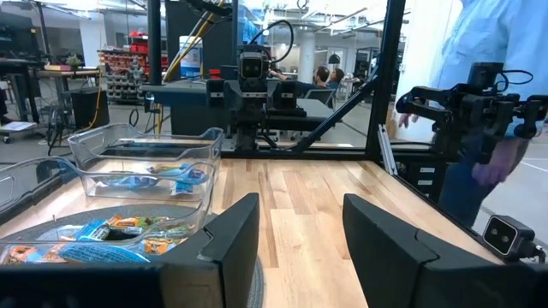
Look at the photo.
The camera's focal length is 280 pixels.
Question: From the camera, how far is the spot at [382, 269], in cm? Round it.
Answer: 7 cm.

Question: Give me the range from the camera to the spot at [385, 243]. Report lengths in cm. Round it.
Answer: 7 cm.

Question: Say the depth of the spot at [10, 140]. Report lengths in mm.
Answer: 3273 mm.

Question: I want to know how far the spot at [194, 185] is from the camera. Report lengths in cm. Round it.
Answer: 54 cm.

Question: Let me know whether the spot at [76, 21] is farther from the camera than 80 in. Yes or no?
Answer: Yes.

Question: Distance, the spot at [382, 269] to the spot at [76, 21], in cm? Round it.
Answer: 513 cm.

